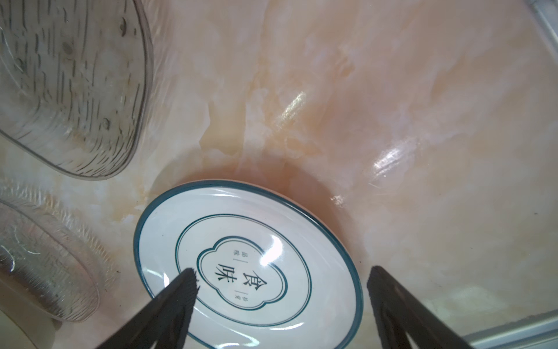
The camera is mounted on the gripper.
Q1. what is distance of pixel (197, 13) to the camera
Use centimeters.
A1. The range from the camera to pixel (197, 13) is 10.3 cm.

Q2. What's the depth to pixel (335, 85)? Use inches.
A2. Pixel (335, 85) appears at a camera distance of 4.1 in.

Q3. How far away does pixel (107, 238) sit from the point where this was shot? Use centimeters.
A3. Pixel (107, 238) sits 18.9 cm from the camera.

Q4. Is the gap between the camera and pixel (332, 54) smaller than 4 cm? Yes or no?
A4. no

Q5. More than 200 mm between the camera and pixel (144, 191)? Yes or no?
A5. no

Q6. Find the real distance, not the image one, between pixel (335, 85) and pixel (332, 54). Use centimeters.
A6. Pixel (332, 54) lies at a distance from pixel (335, 85) of about 1.4 cm.

